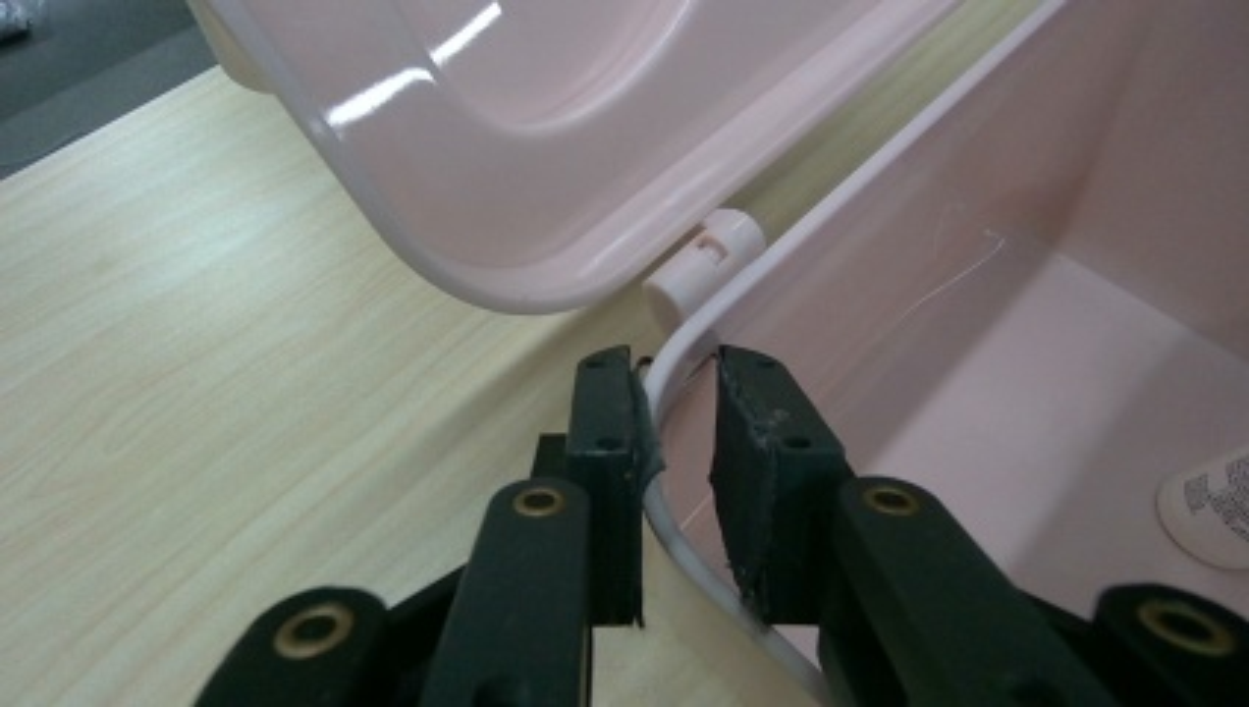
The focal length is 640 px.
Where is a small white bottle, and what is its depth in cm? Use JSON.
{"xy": [1203, 493], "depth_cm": 19.4}
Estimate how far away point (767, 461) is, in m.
0.075
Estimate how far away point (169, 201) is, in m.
0.285
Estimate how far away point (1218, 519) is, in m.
0.191
